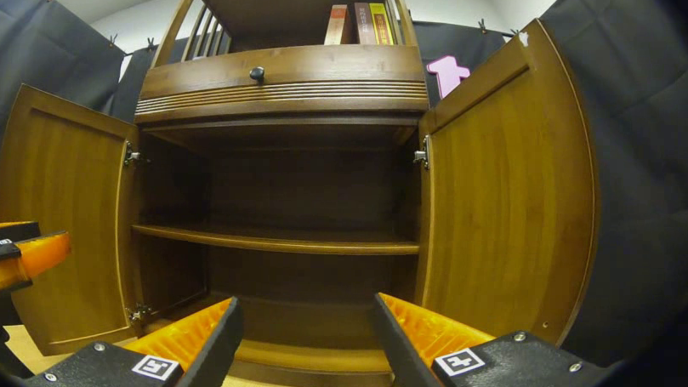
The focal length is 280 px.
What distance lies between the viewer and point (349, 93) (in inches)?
16.68

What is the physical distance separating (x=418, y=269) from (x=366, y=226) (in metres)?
0.36

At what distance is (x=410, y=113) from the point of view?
42.3 centimetres

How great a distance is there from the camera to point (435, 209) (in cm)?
37.2

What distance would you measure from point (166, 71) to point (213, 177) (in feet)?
1.38

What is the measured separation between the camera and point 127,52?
1013mm

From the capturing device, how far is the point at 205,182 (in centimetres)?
74.5

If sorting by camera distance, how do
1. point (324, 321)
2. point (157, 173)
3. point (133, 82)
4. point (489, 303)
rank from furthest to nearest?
point (133, 82)
point (324, 321)
point (157, 173)
point (489, 303)

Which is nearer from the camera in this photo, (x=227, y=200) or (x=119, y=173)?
(x=119, y=173)

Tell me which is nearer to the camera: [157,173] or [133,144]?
[133,144]

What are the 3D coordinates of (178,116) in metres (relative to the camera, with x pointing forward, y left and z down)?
(0.429, 0.315, -0.167)

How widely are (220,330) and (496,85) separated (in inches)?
11.28

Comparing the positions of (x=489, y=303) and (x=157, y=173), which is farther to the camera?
(x=157, y=173)

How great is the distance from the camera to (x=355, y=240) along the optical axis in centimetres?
49.7

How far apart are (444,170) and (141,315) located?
66.4 cm

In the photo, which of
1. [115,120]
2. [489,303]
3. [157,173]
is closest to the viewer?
[489,303]

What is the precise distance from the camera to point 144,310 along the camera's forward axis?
0.43 meters

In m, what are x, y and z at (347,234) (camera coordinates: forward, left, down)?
(0.599, -0.009, 0.103)

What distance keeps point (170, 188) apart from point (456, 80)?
108.9cm

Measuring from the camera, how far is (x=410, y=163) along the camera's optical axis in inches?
20.58

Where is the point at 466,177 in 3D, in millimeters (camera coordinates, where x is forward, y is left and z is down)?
(285, -140, -18)

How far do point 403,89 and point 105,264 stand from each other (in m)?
0.65

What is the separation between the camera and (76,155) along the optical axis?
279 mm
